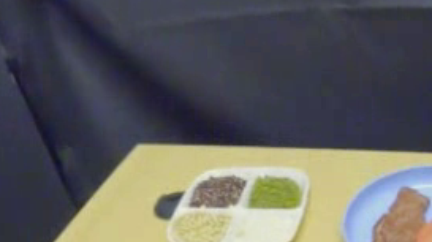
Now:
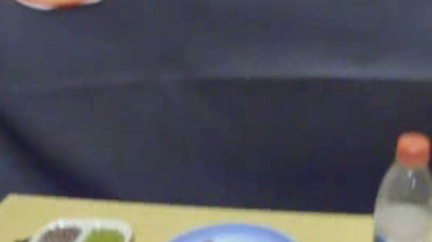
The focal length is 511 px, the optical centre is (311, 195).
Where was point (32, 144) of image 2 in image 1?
[163, 85]
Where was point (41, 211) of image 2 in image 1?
[184, 161]
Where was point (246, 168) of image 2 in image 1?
[419, 109]
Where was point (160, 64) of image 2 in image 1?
out of view
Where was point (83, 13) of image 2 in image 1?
out of view
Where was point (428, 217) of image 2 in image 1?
out of view
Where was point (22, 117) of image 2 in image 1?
[153, 57]
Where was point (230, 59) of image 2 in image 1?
out of view
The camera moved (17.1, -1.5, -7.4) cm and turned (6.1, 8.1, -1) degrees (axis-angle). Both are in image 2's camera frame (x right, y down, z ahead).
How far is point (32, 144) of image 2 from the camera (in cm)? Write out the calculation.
In image 1: (163, 85)
Lens distortion: too large to triangulate
Estimated depth ≈ 84.2 cm
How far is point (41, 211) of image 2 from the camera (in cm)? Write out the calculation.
In image 1: (184, 161)
Lens distortion: too large to triangulate
Estimated depth ≈ 78.2 cm
